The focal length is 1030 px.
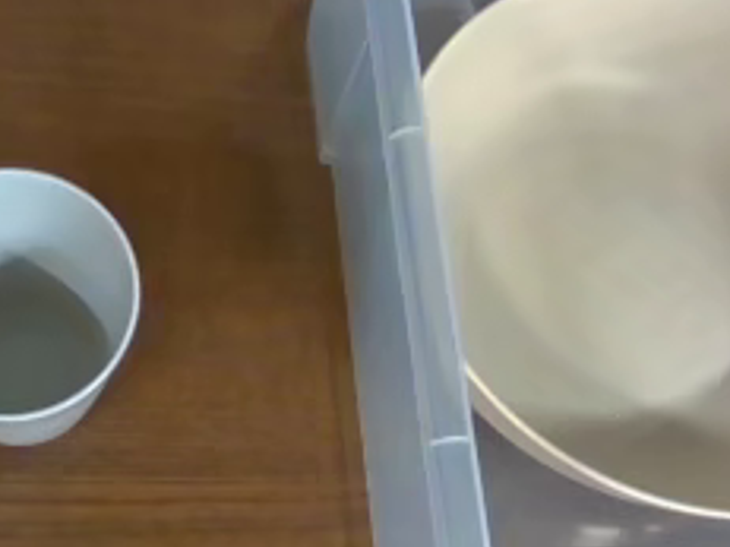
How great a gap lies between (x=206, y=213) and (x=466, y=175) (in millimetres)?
99

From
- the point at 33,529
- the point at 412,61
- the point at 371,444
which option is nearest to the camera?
the point at 412,61

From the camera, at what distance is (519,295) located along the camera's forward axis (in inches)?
16.31

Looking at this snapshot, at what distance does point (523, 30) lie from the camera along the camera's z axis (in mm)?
401

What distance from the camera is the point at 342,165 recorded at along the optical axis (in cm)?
39.8

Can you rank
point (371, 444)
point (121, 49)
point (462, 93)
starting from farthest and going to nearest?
point (121, 49) → point (462, 93) → point (371, 444)

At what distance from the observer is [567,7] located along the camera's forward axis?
1.328ft

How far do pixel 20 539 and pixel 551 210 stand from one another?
240 millimetres

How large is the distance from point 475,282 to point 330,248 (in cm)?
5.6

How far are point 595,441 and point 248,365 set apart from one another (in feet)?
0.42

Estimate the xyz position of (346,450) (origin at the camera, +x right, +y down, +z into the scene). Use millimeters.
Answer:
(-8, 65, 380)

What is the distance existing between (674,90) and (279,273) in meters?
0.17

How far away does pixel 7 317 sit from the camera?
0.36 meters

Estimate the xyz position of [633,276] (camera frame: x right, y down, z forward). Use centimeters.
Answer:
(10.0, 0.2, 43.4)

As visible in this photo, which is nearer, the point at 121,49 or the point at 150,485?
the point at 150,485

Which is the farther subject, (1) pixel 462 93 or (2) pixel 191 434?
(1) pixel 462 93

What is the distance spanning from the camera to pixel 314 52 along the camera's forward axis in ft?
1.41

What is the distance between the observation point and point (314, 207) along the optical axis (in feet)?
1.36

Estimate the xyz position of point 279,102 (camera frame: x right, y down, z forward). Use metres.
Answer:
(-0.036, -0.069, 0.429)

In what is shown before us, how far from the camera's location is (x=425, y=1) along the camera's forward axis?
461mm

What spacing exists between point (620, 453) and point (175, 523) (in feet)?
0.53

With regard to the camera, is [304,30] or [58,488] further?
[304,30]

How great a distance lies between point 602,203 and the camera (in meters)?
0.44
